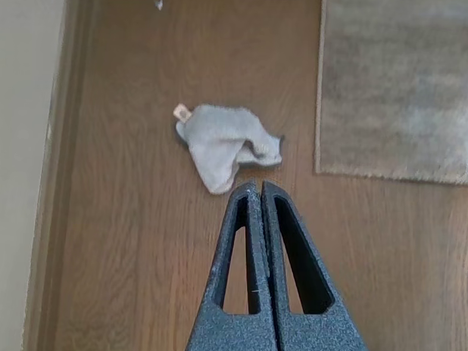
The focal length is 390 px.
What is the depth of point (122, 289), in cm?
63.2
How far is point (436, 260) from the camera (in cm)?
64.8
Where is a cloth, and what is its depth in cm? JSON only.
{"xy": [225, 143], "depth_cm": 60.0}
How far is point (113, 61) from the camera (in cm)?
65.9
